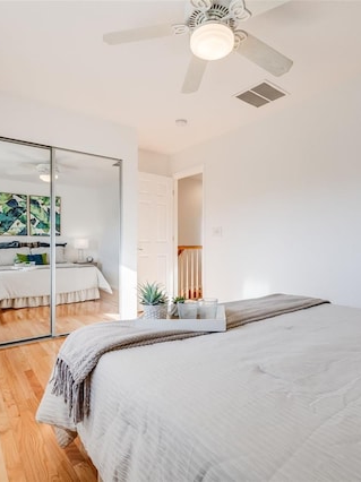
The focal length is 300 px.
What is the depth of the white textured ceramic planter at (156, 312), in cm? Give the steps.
Endpoints: (142, 312), (168, 311)
True size ≈ 13.0 cm
Size in the image = √((168 − 142)² + (312 − 311)²) = 26 px
Distance from the camera = focal length × true size / size in the image = 300 × 13.0 / 26 = 150.0 cm
